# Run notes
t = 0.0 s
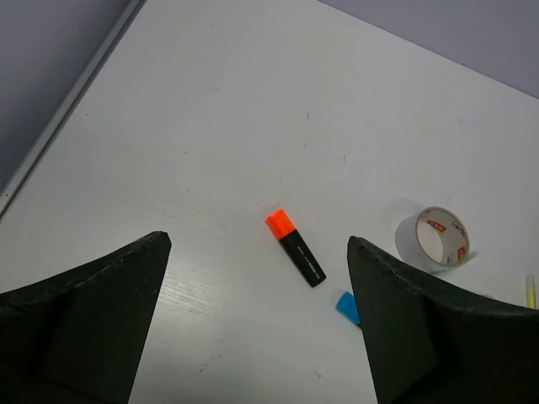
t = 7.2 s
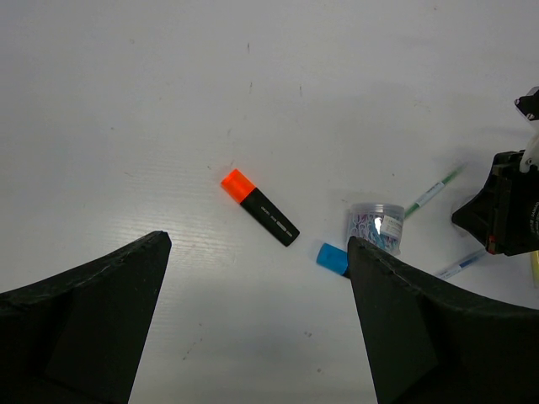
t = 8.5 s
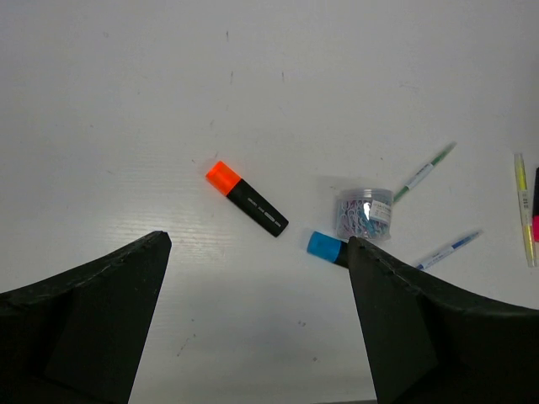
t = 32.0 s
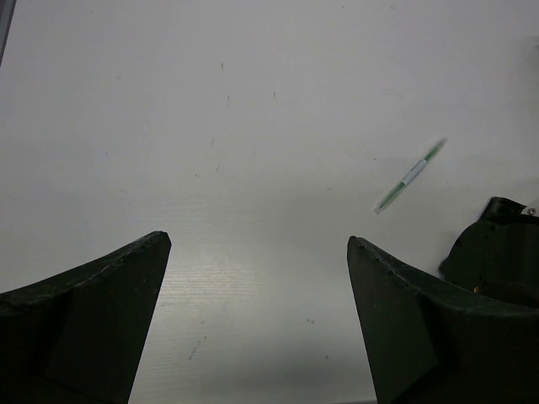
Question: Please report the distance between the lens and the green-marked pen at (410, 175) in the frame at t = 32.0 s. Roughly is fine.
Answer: 43cm

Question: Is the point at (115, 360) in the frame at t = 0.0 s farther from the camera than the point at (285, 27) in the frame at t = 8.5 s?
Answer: no

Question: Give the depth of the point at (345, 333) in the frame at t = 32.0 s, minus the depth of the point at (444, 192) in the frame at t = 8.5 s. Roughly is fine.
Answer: -6cm

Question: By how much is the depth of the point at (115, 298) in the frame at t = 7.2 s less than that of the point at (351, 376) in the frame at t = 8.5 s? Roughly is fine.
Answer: 26cm

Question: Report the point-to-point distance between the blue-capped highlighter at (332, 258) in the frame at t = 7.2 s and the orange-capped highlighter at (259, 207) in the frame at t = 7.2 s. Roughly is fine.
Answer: 10cm

